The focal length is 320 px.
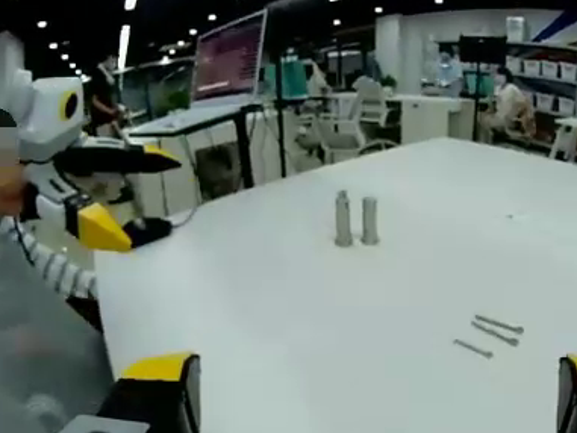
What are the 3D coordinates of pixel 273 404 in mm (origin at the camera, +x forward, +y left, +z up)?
(218, 20, -144)

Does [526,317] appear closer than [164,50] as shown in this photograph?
Yes

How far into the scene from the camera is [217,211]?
1.984ft

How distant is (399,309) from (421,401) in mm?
114

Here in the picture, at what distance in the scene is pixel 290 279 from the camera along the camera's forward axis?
37.5 centimetres

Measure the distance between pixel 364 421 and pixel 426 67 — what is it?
627.6cm

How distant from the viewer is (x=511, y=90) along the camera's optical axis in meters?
3.274

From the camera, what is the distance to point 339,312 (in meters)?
0.308

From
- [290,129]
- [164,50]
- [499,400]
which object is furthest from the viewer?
[164,50]

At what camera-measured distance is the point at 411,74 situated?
552.5cm

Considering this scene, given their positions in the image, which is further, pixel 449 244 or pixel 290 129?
pixel 290 129

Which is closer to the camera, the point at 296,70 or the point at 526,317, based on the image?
the point at 526,317

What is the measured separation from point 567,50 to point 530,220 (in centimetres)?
531.4

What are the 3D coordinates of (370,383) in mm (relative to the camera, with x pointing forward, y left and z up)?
(222, -58, -133)

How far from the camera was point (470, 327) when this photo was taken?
25.2 centimetres

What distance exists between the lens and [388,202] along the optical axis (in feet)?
1.838

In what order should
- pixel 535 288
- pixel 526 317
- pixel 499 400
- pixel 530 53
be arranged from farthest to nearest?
pixel 530 53 > pixel 535 288 > pixel 526 317 > pixel 499 400

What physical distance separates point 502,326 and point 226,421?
26.1 cm

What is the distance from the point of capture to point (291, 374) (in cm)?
24.4

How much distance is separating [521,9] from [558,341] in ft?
20.639

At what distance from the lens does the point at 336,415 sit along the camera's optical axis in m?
0.200

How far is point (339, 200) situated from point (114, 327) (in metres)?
0.328

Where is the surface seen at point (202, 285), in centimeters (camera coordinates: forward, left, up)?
(38.3, 11.0, -8.3)
